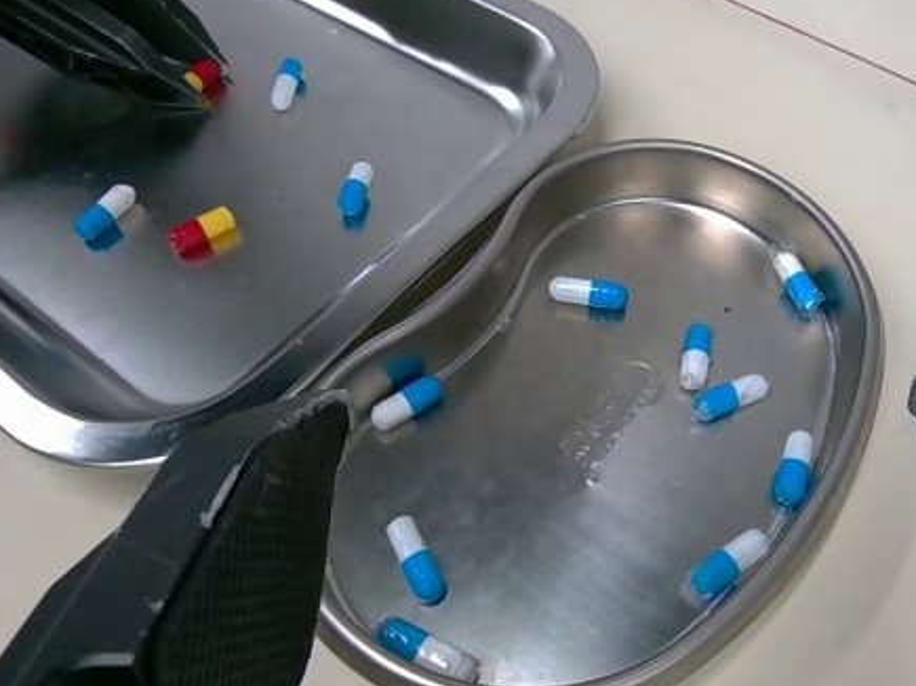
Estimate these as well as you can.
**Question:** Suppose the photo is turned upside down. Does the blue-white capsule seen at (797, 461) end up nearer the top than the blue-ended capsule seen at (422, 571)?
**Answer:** no

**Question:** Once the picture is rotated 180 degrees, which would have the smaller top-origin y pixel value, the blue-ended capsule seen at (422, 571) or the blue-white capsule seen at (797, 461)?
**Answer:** the blue-ended capsule

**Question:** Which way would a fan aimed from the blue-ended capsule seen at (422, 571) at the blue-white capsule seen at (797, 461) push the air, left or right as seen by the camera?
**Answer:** right

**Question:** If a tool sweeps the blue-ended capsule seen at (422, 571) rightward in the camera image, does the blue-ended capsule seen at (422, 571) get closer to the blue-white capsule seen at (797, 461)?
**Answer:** yes

